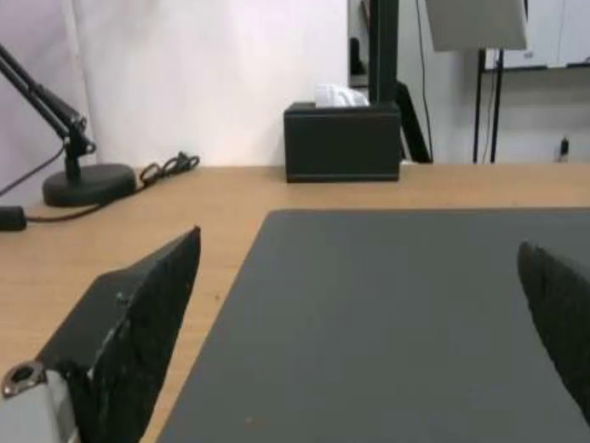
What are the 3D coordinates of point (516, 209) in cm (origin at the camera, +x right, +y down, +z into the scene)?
(30.9, -1.3, 55.7)

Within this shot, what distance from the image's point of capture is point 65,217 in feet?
2.07

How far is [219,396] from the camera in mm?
292

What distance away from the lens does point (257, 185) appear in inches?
29.40

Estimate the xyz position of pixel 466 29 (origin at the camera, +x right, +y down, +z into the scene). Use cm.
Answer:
(77.9, -65.1, 185.3)

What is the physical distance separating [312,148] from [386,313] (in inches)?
15.50

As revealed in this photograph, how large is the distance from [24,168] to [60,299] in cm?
59.2

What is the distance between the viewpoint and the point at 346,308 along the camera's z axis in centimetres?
37.5

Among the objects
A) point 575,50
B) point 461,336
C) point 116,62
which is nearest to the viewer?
point 461,336

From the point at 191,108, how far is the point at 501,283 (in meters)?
0.66

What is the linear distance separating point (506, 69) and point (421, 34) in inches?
23.33

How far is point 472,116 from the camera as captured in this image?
9.762 ft

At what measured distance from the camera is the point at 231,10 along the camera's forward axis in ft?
2.68

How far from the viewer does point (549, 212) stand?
21.39 inches

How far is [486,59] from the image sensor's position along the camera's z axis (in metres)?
2.70

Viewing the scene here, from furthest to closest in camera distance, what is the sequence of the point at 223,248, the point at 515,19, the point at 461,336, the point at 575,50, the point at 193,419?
the point at 575,50
the point at 515,19
the point at 223,248
the point at 461,336
the point at 193,419

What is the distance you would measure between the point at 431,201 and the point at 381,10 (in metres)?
0.42

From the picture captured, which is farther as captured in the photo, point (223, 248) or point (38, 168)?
point (38, 168)

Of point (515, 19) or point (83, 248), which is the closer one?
point (83, 248)

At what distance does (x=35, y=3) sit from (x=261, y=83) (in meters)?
0.43

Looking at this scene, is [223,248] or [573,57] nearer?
[223,248]

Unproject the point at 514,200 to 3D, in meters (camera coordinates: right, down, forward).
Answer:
(0.327, -0.024, 0.595)

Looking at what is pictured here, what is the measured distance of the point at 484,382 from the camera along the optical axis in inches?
11.12
